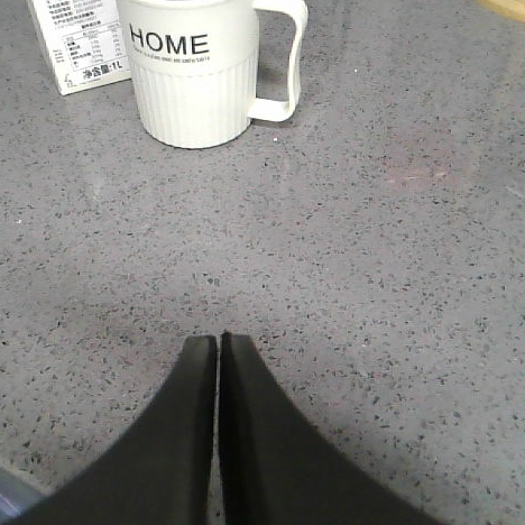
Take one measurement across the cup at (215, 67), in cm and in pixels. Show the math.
True span ~ 9.6 cm
Endpoints: (130, 67), (298, 67)
Span in the image = 298 - 130 = 168 px
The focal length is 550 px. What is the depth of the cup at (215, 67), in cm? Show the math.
Distance = focal length * true span / span in the image = 550 * 9.6 / 168 = 31.4 cm
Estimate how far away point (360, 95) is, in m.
0.378
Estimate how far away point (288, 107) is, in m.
0.344
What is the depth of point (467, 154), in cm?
33.6
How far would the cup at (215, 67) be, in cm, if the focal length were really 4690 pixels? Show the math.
Distance = focal length * true span / span in the image = 4690 * 9.6 / 168 = 268.0 cm
